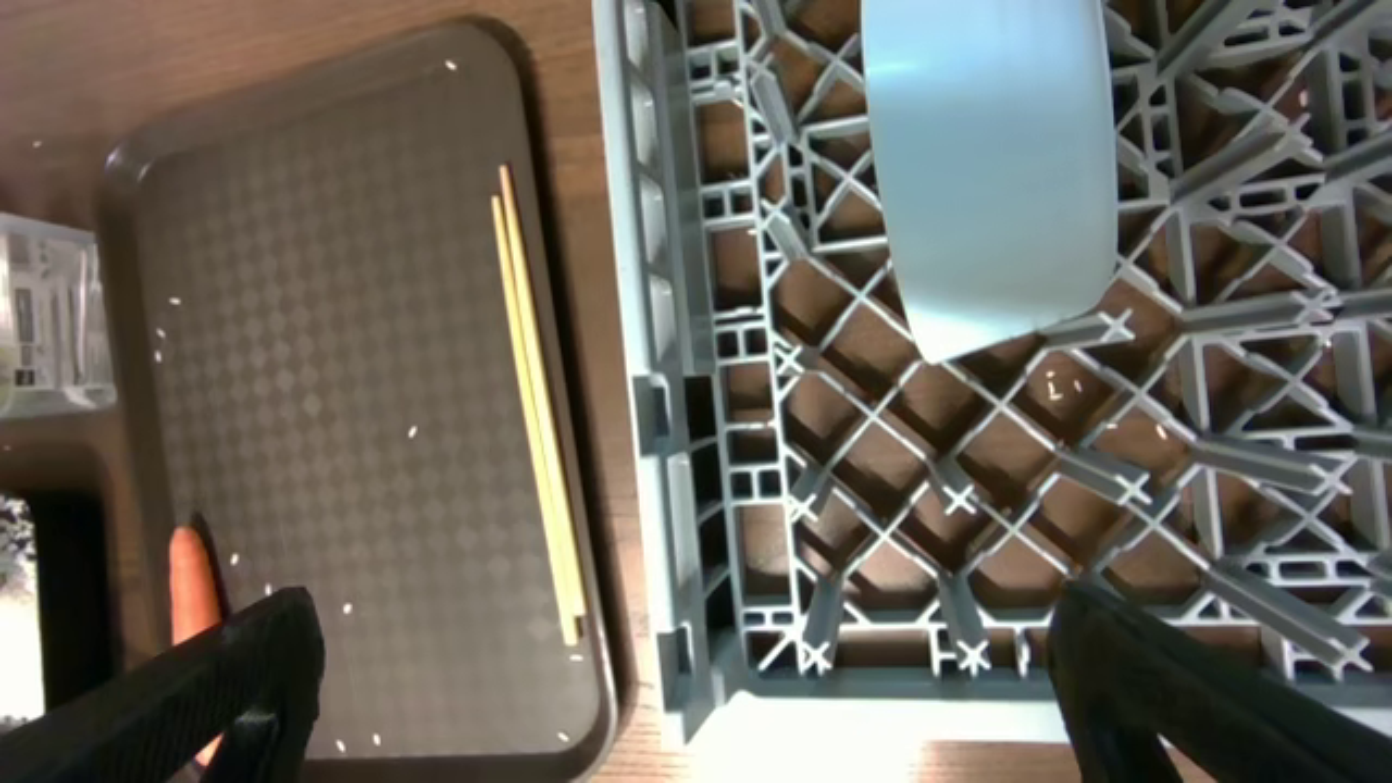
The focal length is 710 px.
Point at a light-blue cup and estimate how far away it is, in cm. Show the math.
Pixel: (990, 162)
Opposite edges: (878, 185), (1116, 163)
Size in pixels = √((1116 − 878)² + (185 − 163)²) = 239 px
Real size ≈ 5.1 cm
Distance from the camera = focal length × real size ÷ size in pixels = 710 × 5.1 ÷ 239 = 15.2 cm
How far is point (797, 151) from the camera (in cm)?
33.0
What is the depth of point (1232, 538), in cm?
29.2
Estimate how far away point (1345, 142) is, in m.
0.27
